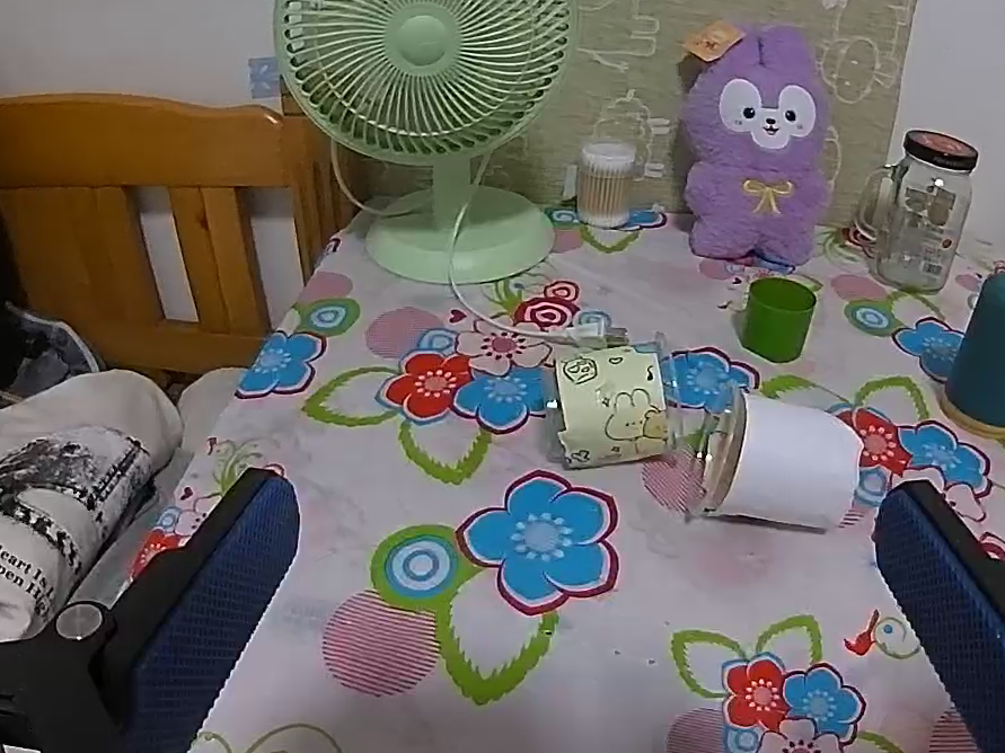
If rows were numbered upward starting from the bottom edge, which of the mint-green desk fan at (x=429, y=53) or the small green plastic cup at (x=782, y=318) would be in a higher-numbered row?
Answer: the mint-green desk fan
If I nudge the mint-green desk fan at (x=429, y=53) away from the pale green cartoon sleeve at (x=613, y=405), which way does it travel in the photo, left or right?
Answer: left
Adding atmospheric haze in post, where far objects fade toward gray, which of the purple plush bunny at (x=756, y=149) or the white paper sleeve at (x=776, y=461) would keep more of its original color?
Answer: the white paper sleeve
Suppose one were moved onto the camera's line of sight to the other, both keeping their distances. Which of the white paper sleeve at (x=776, y=461) or the purple plush bunny at (x=756, y=149) would be blocked?
Answer: the purple plush bunny
Using the usual image convention with the origin at the top-left corner, which has a smaller row index: the mint-green desk fan at (x=429, y=53) or the small green plastic cup at (x=782, y=318)?
Answer: the mint-green desk fan
Which would need a smaller patch of clear table to be put down, the purple plush bunny at (x=756, y=149) or the small green plastic cup at (x=782, y=318)?
Answer: the small green plastic cup
